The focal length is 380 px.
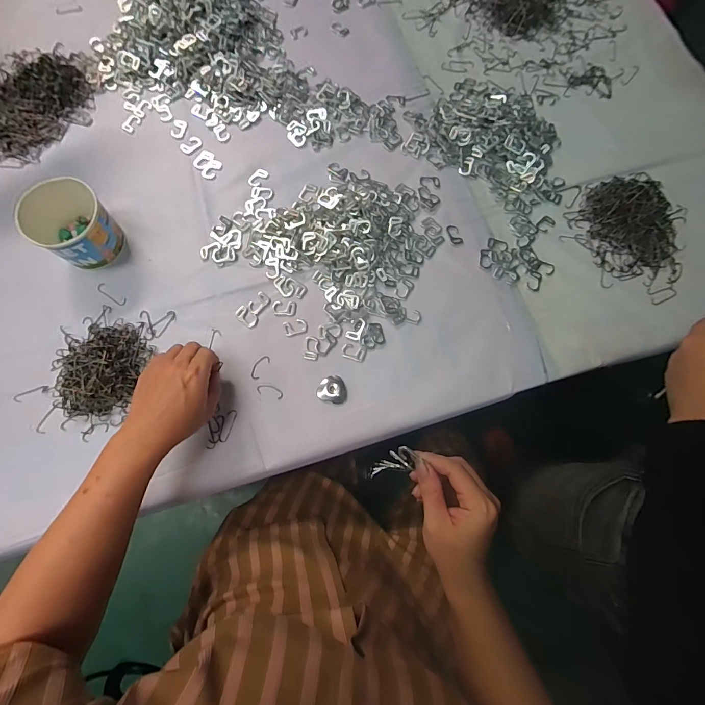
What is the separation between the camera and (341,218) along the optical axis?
521 mm

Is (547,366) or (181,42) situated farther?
(181,42)

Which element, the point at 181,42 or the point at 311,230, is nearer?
the point at 311,230

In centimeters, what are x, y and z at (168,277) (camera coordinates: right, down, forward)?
(-25.1, -10.2, 51.1)

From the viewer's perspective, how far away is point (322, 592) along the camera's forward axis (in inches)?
15.20

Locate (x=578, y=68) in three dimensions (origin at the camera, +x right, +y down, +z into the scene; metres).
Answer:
(0.367, -0.461, 0.609)

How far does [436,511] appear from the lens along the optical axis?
329mm

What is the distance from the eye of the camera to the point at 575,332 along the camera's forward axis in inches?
19.32

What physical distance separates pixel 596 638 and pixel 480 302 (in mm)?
403

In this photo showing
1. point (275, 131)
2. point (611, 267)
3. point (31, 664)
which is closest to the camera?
point (31, 664)

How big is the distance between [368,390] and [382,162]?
342 millimetres

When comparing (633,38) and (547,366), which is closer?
(547,366)

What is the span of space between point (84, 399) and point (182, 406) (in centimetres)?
15.8

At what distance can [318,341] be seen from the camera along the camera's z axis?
49.0 cm

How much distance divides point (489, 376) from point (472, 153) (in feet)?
1.094

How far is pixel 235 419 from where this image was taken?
18.24 inches

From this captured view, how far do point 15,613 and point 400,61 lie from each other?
82.7cm

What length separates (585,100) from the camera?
59.8 cm

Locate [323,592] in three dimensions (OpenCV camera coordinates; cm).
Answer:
(-3.0, 24.6, 38.6)

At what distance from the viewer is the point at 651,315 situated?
0.494 m

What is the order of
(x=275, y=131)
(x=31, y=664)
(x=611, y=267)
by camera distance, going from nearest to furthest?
(x=31, y=664)
(x=611, y=267)
(x=275, y=131)

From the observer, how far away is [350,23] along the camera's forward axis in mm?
634

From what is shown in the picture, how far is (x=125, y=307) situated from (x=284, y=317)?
212mm
